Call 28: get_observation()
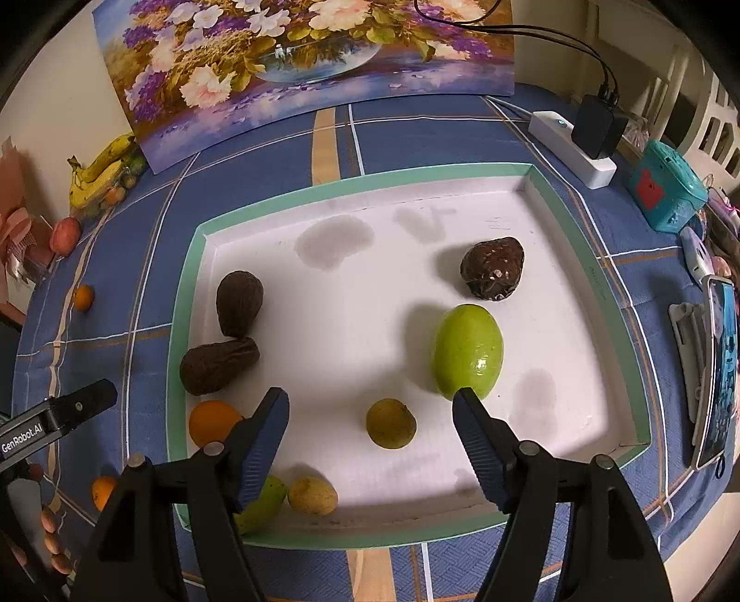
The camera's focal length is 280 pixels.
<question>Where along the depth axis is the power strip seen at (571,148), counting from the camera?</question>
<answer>Around 8.1 inches.</answer>
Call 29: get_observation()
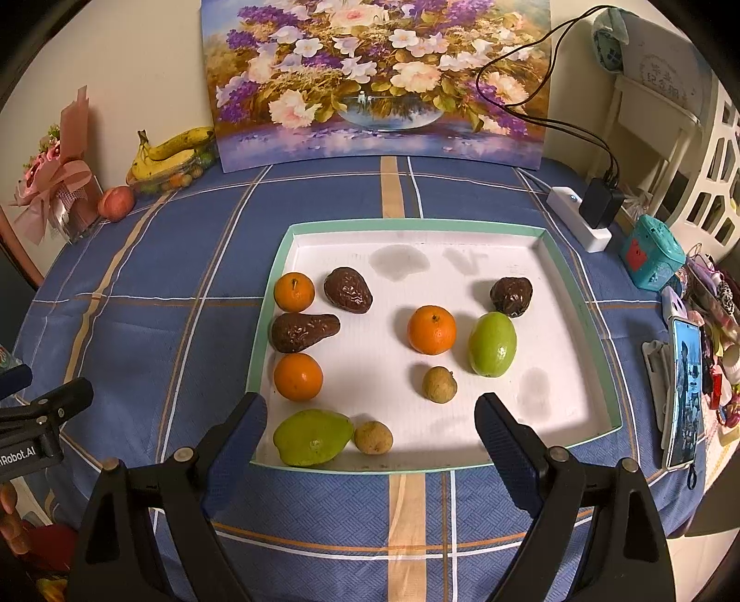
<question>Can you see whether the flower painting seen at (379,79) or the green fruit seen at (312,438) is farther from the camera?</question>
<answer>The flower painting.</answer>
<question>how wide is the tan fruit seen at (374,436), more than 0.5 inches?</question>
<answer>Yes.</answer>
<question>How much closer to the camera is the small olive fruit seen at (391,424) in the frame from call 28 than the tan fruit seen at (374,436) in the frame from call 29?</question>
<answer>1.7 inches.</answer>
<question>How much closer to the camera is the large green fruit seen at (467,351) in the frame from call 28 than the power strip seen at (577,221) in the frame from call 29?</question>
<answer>6.8 inches.</answer>
